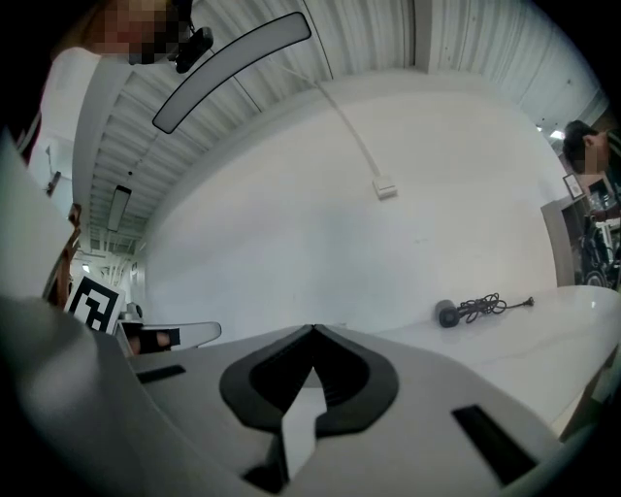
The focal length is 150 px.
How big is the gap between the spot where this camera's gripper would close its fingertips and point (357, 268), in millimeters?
510

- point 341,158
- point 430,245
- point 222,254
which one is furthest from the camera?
point 222,254

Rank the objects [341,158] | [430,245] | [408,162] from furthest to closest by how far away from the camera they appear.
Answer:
[341,158] > [408,162] > [430,245]

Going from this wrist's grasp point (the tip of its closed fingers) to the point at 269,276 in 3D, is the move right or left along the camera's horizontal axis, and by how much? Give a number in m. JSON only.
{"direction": "left", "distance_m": 0.209}

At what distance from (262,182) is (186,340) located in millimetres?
895

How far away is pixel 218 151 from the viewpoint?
3.689 feet

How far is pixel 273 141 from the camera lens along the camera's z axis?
34.22 inches

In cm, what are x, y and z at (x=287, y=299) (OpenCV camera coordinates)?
(-11.5, 22.4, 66.2)

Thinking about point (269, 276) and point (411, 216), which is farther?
point (269, 276)

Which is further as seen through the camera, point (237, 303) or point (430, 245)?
point (237, 303)

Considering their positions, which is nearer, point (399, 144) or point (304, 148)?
point (399, 144)

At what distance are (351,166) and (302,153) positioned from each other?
1.037 feet

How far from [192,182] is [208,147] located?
450 millimetres

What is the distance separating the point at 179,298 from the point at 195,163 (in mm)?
1494

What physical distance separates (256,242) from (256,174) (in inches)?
18.43

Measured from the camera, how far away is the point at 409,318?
48.0cm

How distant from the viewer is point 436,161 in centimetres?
51.0

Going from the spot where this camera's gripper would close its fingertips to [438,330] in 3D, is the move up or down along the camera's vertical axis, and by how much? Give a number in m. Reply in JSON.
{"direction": "down", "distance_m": 0.206}

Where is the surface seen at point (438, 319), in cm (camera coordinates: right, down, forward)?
(47.3, 25.7, 41.9)

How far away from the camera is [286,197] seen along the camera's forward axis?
745mm

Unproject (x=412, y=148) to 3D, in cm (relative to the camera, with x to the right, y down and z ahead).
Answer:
(50.3, -51.8, 55.5)

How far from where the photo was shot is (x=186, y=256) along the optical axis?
1027 mm

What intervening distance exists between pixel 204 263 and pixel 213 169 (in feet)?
2.83

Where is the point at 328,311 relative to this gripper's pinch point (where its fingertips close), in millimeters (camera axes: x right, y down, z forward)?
(76, 199, 485)

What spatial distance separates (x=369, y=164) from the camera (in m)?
0.62

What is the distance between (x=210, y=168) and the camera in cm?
111.7

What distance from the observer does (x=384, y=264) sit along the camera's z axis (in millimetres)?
544
